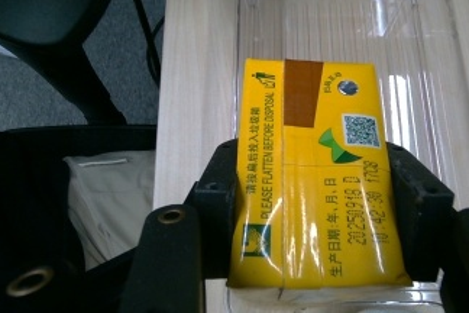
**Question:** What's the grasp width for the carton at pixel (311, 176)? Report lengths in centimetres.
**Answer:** 3.5 cm

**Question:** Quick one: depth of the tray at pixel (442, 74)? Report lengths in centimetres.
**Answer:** 27.2 cm

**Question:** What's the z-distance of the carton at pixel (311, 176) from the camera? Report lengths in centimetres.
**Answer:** 6.9 cm

